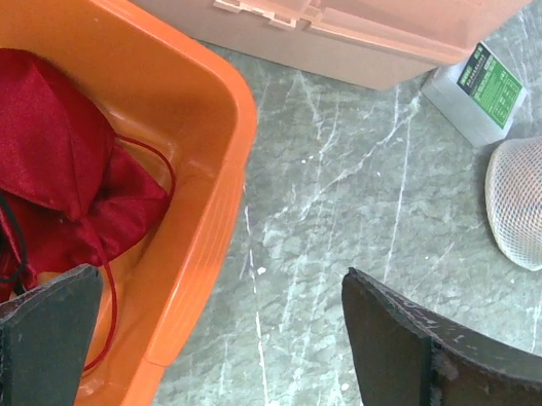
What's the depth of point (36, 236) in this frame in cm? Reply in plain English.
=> 29.1 cm.
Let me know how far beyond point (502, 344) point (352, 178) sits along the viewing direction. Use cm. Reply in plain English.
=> It's 39.5 cm farther away.
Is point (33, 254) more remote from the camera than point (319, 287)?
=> No
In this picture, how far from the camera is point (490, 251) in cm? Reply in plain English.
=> It's 54.9 cm away.
